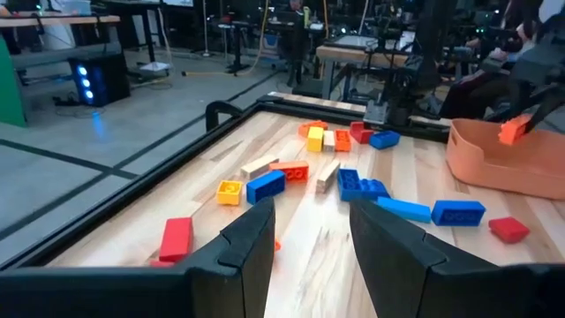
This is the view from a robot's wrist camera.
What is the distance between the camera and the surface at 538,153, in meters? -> 0.577 m
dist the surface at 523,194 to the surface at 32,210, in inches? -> 90.6 in
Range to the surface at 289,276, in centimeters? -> 32.5 cm
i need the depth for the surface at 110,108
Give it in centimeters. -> 323.5 cm
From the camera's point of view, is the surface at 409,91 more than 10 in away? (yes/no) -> yes
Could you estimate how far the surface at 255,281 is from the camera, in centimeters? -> 7.2 cm
